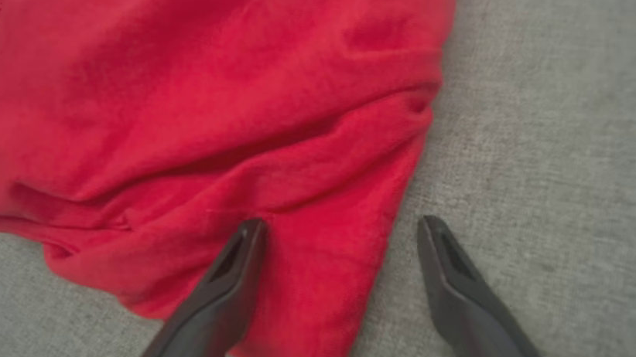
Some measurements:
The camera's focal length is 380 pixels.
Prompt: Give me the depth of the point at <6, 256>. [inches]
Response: 6.2

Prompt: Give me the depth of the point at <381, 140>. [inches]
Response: 3.9

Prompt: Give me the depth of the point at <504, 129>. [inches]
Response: 3.7

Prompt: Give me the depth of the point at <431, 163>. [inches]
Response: 3.9

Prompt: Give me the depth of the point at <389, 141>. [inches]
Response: 3.9

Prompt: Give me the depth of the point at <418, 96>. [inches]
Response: 4.0

